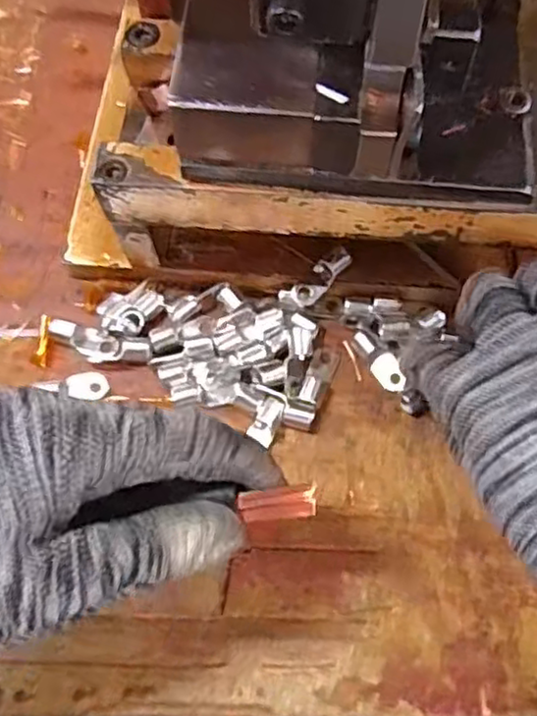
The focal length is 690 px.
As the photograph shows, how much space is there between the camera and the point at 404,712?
27.1cm

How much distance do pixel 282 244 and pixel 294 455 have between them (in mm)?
97

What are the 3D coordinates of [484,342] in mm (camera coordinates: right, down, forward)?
(77, -6, 241)

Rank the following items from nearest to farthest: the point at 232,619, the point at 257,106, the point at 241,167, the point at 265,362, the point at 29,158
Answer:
the point at 257,106 < the point at 241,167 < the point at 232,619 < the point at 265,362 < the point at 29,158

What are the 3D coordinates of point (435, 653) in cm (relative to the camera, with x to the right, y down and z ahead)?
(6.7, 11.7, 27.7)

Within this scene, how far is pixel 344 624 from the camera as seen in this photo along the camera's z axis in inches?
11.15

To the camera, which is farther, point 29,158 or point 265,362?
point 29,158

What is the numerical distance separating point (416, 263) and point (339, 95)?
0.124m

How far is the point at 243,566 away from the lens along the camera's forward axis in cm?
29.2

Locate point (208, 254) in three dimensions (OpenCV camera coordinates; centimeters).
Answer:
(-2.8, -4.9, 32.5)

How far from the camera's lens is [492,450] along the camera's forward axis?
225 millimetres

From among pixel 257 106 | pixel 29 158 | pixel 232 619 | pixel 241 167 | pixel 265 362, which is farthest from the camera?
pixel 29 158

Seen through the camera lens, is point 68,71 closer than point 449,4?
No

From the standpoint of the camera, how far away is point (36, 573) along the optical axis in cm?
18.2

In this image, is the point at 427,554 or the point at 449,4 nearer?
the point at 449,4

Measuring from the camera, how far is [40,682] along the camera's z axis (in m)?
0.279

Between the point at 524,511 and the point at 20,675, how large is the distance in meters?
0.203

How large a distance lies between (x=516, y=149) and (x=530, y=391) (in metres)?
0.092

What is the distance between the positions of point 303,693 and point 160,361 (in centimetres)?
15.0

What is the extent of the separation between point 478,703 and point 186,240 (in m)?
0.234

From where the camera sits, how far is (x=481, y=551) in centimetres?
29.1

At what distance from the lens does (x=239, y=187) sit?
25.9 centimetres

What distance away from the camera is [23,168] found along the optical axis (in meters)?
0.368
